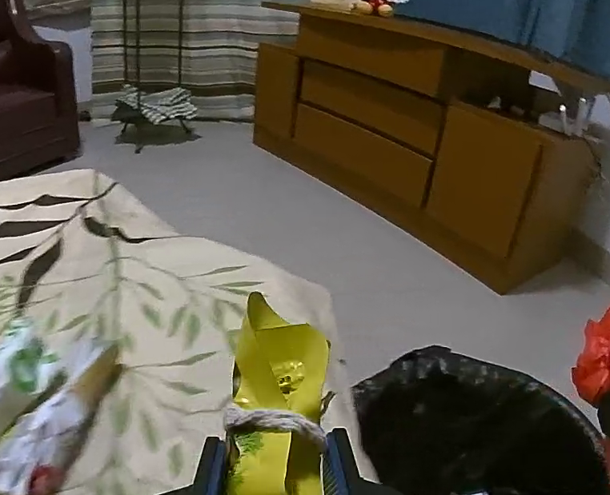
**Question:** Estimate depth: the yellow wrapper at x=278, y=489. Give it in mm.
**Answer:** 91

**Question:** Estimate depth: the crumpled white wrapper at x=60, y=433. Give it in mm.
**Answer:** 168

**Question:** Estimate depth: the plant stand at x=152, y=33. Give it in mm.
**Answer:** 2140

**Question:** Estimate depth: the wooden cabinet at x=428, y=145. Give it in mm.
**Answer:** 1473

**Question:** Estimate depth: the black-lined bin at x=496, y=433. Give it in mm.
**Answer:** 392

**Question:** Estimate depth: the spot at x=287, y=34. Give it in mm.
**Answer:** 2297

